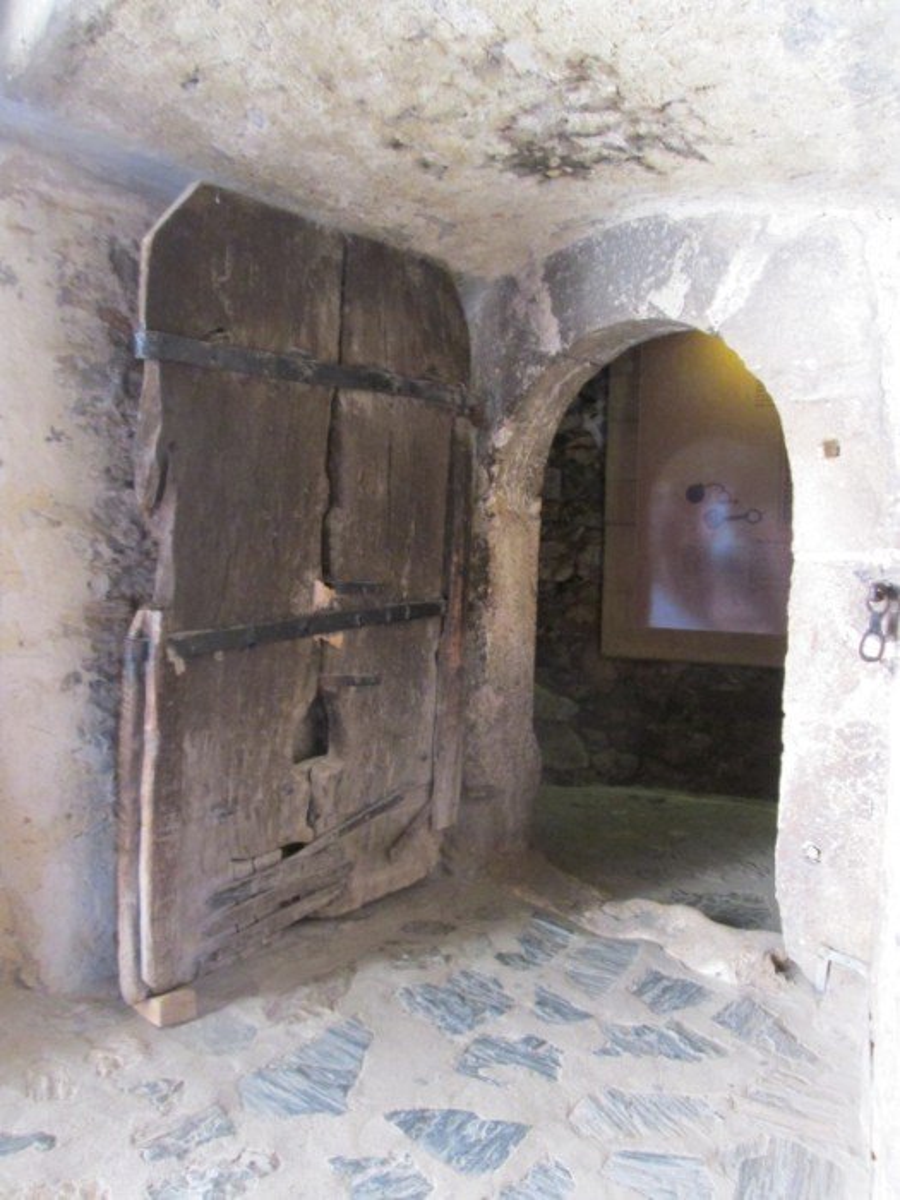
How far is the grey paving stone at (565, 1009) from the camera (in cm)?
202.7
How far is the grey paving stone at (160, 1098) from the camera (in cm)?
166.0
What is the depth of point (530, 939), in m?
2.338
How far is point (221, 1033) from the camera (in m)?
1.853
